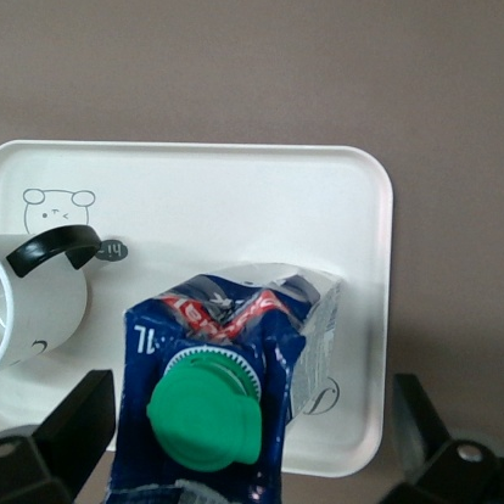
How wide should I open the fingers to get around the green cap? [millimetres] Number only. 34
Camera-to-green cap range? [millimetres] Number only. 132
